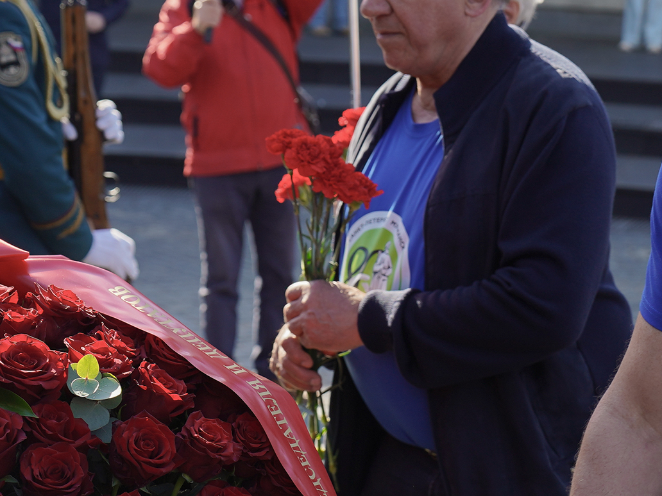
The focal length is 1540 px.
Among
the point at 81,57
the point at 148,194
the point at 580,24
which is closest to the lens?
the point at 81,57

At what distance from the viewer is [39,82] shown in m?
4.18

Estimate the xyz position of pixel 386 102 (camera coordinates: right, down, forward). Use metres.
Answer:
(0.11, -0.29, 3.08)

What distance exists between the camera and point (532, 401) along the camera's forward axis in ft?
9.08

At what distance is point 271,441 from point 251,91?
15.3ft

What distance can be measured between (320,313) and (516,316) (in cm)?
37

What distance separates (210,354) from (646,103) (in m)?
11.2

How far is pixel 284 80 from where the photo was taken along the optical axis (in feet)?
21.6

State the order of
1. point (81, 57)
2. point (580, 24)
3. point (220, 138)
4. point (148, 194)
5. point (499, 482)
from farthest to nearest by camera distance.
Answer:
point (580, 24) → point (148, 194) → point (220, 138) → point (81, 57) → point (499, 482)

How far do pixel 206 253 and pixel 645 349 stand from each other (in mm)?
4649

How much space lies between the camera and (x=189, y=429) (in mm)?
1836

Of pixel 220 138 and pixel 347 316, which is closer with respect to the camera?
pixel 347 316

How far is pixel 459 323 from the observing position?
103 inches

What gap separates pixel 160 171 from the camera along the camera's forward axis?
11.6 m

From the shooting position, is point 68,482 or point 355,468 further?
point 355,468

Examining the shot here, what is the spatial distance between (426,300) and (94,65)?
8.58 meters

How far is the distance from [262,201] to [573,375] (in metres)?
3.86

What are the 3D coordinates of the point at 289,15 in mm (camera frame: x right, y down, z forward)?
(-170, -991, 6675)

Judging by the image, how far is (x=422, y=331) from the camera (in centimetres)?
265

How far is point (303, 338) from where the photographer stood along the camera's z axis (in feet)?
9.25

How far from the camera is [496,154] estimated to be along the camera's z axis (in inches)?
106

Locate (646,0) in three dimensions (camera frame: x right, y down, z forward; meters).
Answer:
(3.04, -2.39, 14.75)

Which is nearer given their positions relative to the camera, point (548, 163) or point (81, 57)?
point (548, 163)
